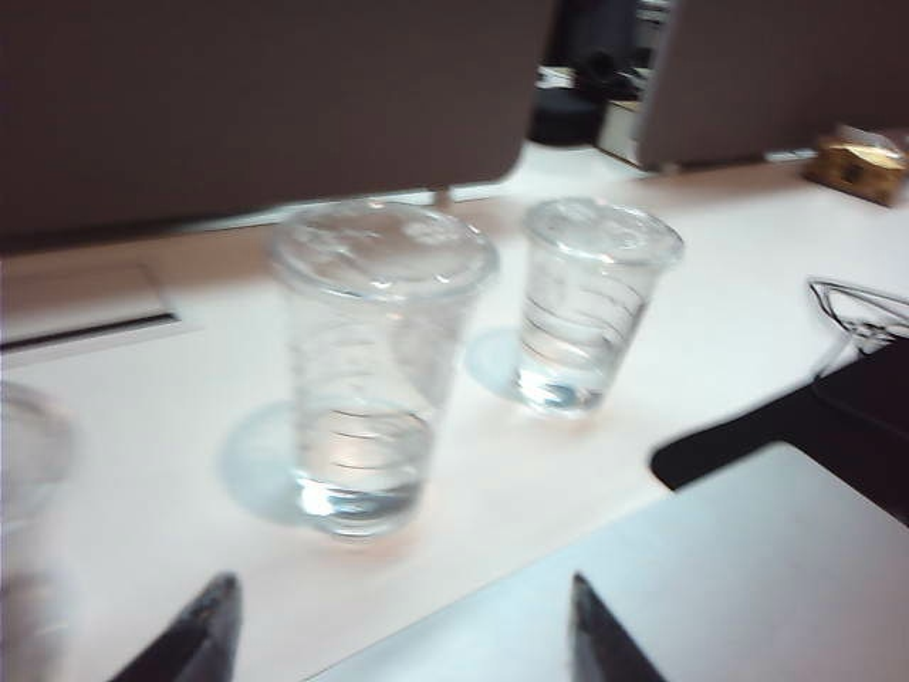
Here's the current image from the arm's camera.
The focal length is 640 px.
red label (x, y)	Not in frame
